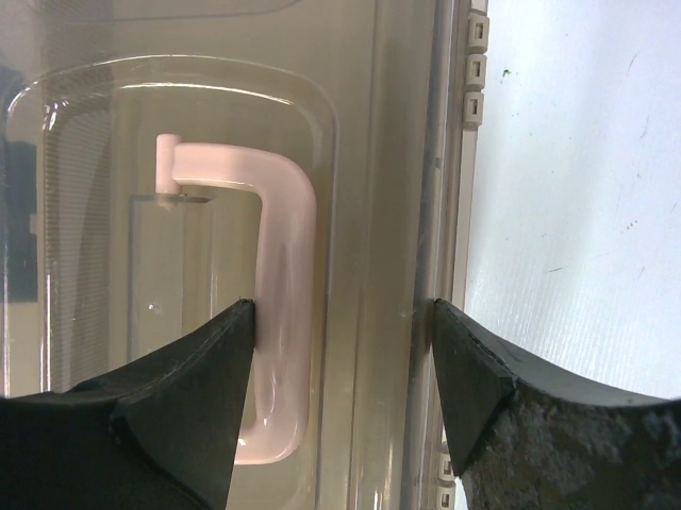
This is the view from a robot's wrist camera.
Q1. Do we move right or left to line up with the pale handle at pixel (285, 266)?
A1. left

